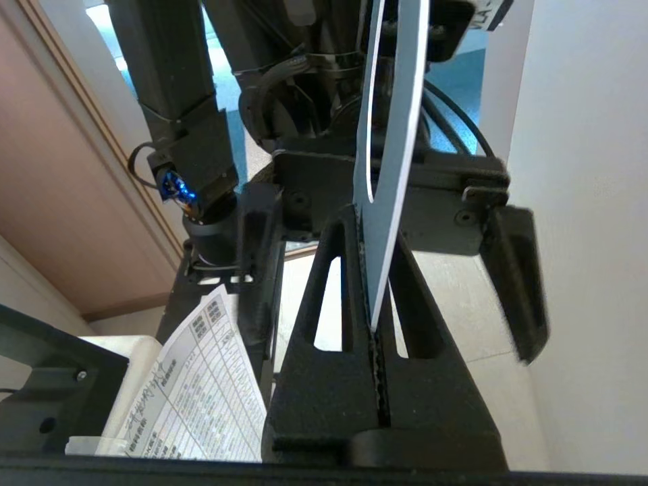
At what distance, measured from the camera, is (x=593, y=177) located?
58.3cm

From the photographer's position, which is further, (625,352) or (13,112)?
(13,112)

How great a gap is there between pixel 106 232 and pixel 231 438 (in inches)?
32.97

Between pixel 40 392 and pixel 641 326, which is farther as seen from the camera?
pixel 641 326

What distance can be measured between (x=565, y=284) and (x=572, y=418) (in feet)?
0.722

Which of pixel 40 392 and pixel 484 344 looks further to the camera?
pixel 484 344

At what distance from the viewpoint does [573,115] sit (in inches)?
25.16

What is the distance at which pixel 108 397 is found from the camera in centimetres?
22.6

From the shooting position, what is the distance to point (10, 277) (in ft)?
3.285

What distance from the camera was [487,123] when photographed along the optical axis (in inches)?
49.26

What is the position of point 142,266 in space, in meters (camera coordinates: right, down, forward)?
(-0.476, 0.061, 1.127)

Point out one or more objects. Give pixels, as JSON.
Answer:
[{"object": "card", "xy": [393, 134]}]

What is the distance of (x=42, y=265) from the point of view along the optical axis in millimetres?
1073

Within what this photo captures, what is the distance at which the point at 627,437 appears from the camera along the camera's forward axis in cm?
52.6

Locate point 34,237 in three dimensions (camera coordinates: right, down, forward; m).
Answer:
(-0.684, -0.014, 1.012)

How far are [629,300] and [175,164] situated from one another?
0.528m

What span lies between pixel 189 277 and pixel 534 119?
0.693m

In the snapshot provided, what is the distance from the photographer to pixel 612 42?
51.4 centimetres
